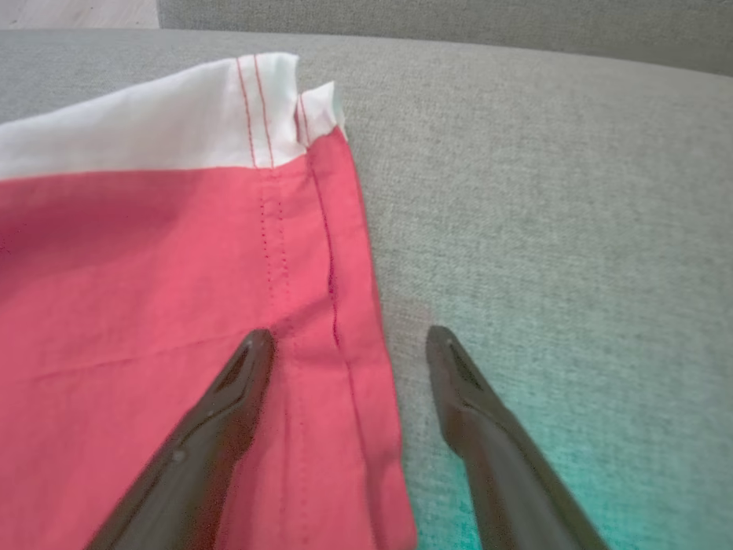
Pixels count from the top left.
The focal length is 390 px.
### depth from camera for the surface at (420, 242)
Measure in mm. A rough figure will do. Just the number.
111

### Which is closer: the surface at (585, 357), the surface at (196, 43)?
surface at (585, 357)

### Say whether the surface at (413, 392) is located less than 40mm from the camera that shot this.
No.

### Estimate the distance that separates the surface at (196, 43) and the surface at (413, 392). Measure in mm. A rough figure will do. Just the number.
186

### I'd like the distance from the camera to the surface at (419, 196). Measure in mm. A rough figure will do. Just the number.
120

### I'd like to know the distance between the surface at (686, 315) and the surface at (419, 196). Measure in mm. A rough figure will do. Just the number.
75

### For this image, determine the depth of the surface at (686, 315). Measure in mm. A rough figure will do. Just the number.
99

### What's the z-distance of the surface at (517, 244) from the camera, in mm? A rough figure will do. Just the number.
110

